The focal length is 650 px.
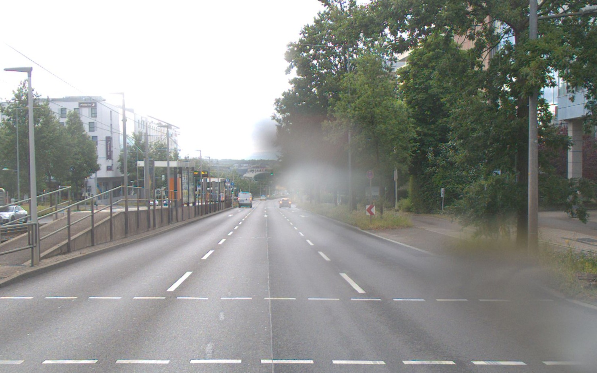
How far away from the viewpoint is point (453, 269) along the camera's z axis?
15092mm

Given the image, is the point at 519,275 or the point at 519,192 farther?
the point at 519,192

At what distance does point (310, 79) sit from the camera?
4358 cm

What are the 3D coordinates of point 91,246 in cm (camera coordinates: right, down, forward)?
(-618, 170, 1922)

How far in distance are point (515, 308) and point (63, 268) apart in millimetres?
9699

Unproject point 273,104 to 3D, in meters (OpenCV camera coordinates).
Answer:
(-1.81, -5.64, 47.01)

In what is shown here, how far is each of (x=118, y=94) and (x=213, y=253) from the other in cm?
851

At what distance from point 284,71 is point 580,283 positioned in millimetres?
37766

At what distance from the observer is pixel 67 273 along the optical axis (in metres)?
13.5

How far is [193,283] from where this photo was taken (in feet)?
39.8

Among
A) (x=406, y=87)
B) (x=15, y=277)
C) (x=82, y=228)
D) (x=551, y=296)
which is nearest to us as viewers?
(x=551, y=296)

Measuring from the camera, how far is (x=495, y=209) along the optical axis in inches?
643

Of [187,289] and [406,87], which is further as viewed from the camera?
[406,87]

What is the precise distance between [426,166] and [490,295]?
38.8 meters

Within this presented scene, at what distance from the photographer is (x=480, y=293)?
1127cm

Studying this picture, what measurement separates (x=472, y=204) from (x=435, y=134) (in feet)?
109

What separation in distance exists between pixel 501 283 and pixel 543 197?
13.6 feet

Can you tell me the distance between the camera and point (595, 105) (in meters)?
14.9

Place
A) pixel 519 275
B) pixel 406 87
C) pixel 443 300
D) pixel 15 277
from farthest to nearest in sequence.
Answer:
pixel 406 87 → pixel 519 275 → pixel 15 277 → pixel 443 300

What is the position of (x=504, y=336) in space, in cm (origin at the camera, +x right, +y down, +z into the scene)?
(239, 167, 761)

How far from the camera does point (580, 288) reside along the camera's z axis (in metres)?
11.0

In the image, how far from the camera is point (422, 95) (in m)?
48.7

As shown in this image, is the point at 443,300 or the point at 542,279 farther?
the point at 542,279
